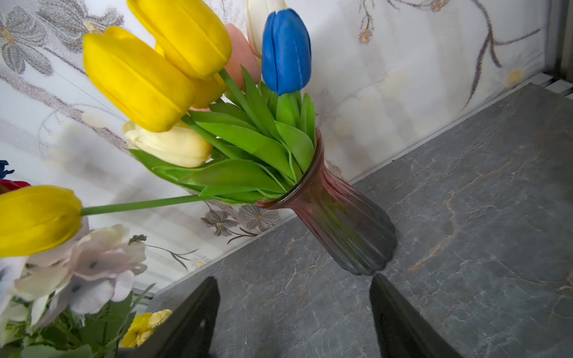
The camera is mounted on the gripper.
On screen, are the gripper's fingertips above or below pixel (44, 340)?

above

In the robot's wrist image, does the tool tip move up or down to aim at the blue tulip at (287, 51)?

up

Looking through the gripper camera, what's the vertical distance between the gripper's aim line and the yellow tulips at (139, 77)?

up: 0.083 m

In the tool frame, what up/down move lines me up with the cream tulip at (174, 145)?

up: 0.047 m

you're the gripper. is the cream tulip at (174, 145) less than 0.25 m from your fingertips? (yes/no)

yes

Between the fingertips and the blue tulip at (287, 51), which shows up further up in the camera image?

the blue tulip at (287, 51)

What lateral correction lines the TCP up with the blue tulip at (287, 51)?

left: 0.003 m

